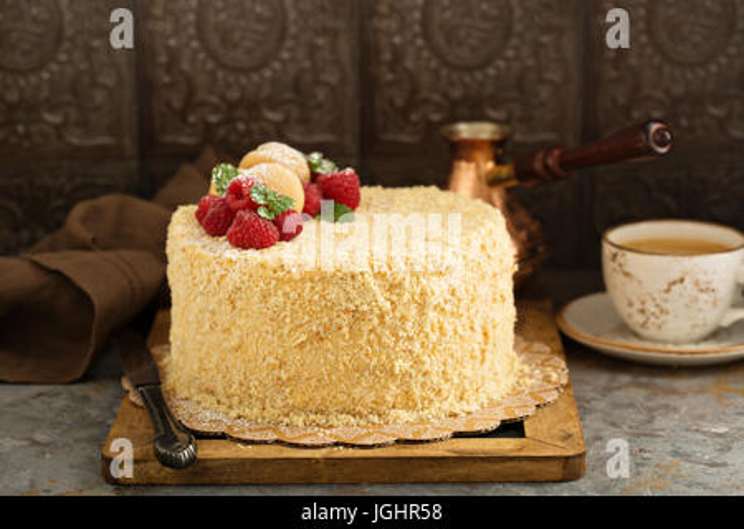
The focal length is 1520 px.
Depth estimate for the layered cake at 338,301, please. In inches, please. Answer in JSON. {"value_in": 32.5}
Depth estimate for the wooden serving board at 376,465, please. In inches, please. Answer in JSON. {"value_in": 31.6}
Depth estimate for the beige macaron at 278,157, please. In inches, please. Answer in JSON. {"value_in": 36.1}
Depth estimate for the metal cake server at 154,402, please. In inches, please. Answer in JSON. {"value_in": 33.8}
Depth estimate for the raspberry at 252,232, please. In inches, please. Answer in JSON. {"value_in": 33.3}
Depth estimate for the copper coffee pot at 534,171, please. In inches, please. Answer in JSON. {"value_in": 38.7}
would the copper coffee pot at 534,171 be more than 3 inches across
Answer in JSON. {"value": true}
